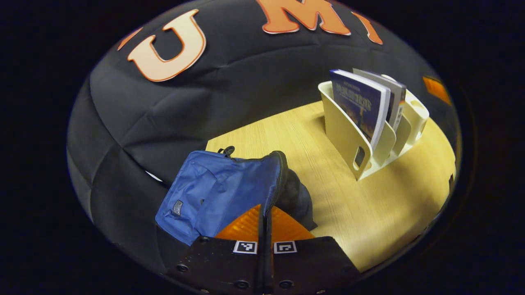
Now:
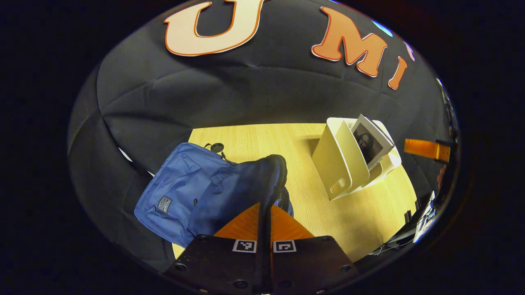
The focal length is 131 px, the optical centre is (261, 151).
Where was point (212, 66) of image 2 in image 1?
[192, 80]
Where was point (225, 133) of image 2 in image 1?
[236, 136]
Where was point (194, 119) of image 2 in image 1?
[204, 131]
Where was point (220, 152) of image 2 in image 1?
[229, 153]
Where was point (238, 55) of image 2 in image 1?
[204, 62]
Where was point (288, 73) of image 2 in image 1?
[261, 59]
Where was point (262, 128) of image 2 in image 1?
[269, 120]
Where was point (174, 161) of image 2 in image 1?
[186, 169]
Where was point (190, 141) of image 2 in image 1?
[207, 150]
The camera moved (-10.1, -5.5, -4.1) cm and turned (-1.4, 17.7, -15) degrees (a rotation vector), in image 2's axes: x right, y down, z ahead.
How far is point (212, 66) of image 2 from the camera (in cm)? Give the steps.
Match in image 1: (192, 80)
Lens distortion: too large to triangulate
Depth ≈ 29.8 cm
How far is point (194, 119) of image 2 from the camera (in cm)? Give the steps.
Match in image 1: (204, 131)
Lens distortion: too large to triangulate
Depth ≈ 50.0 cm
